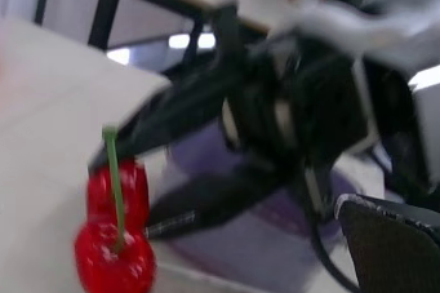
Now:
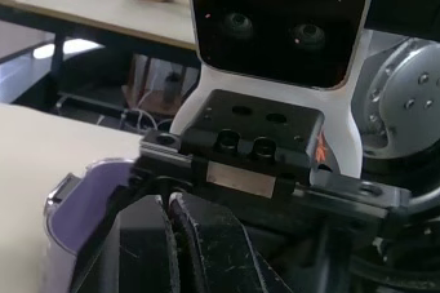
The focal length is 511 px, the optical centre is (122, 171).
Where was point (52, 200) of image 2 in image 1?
hidden
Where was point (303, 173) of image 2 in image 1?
moved
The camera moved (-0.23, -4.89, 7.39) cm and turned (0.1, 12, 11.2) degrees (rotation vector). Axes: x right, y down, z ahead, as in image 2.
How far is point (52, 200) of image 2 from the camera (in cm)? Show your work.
Same point in image 1: hidden, so can't triangulate
Estimated depth ~ 33.8 cm
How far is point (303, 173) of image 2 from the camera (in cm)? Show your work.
Same point in image 1: it moved, so can't triangulate
Estimated depth ~ 13.0 cm
